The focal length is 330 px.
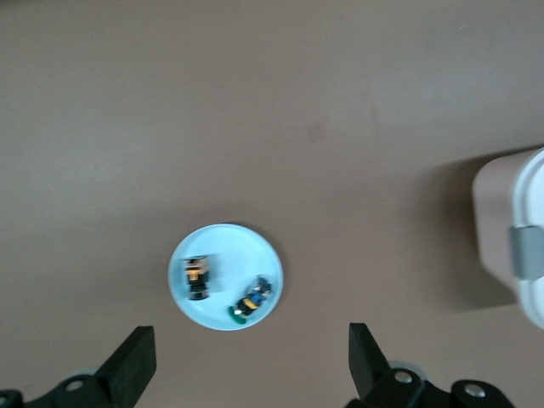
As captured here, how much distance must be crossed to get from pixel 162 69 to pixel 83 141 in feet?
0.568

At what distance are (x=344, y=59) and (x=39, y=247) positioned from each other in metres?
0.587

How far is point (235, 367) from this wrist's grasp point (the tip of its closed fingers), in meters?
0.480

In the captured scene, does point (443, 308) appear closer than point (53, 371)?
Yes

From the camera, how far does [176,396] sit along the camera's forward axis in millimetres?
599

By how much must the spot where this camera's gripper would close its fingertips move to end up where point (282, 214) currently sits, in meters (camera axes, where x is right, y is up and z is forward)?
(0.023, 0.051, 0.370)

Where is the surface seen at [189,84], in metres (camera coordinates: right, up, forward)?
(-0.130, 0.189, 0.503)

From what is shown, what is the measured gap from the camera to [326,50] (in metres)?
0.488

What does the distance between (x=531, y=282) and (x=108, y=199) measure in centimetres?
60.4

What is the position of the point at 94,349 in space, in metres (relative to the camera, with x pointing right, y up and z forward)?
(-0.324, -0.256, 0.588)

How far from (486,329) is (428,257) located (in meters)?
0.168

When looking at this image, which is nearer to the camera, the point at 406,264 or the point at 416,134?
the point at 416,134

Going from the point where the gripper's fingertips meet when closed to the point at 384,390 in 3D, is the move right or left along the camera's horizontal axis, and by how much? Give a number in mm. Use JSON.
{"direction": "right", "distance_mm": 43}

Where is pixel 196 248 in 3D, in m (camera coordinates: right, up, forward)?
(-0.129, -0.068, 0.546)

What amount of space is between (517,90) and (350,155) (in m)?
0.264

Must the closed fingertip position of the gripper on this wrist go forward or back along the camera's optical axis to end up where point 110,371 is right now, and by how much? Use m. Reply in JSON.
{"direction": "back", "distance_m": 0.050}

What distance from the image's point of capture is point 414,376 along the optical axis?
0.104 m

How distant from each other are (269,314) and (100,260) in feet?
0.991

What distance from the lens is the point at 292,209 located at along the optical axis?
532 millimetres

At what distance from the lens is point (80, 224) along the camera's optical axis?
54.8 centimetres

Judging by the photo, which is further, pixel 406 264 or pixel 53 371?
pixel 53 371

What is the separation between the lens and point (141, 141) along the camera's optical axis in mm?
520

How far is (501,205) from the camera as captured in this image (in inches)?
15.99

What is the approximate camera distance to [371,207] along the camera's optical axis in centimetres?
52.8

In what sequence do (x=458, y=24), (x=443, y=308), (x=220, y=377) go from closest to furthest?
(x=458, y=24) < (x=443, y=308) < (x=220, y=377)

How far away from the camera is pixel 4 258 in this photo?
56.3cm

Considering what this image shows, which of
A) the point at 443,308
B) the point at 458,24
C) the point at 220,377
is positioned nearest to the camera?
the point at 458,24
